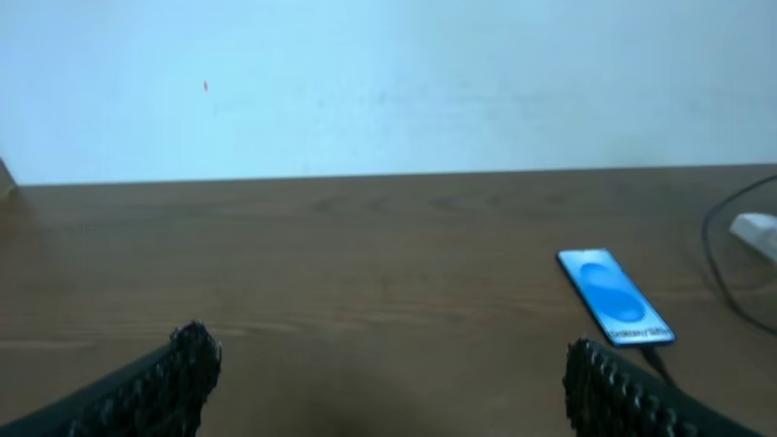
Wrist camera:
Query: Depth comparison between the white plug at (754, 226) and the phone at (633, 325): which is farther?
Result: white plug
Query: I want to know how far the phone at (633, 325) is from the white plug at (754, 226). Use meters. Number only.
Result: 0.306
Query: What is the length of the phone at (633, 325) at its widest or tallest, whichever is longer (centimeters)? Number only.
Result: 15.1
